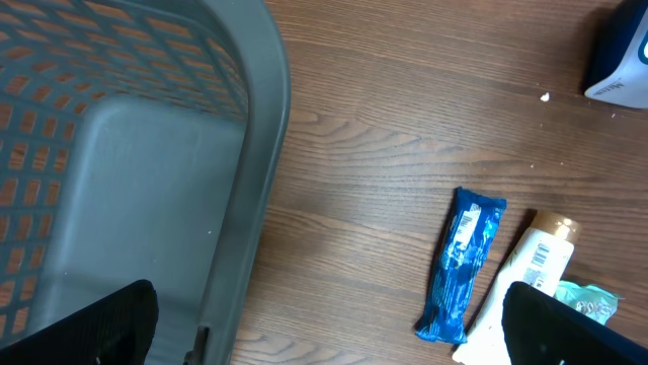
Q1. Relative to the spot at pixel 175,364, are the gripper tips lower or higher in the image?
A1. Higher.

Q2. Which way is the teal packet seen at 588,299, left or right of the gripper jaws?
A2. Right.

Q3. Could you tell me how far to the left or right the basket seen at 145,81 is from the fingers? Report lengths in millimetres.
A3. Left: 179 mm.

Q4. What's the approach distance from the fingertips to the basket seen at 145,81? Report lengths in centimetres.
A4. About 26.5 cm.

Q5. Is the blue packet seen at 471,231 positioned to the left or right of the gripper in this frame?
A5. Right.

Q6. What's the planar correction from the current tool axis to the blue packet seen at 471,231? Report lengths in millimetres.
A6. Right: 170 mm; down: 147 mm.

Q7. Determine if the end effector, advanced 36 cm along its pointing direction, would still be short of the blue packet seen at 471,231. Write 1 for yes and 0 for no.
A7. 0

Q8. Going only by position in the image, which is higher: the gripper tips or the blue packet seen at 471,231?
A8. The blue packet seen at 471,231.

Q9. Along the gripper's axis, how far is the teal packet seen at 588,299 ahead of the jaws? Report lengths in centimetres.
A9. About 21.0 cm.

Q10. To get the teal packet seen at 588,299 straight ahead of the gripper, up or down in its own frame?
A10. Down.

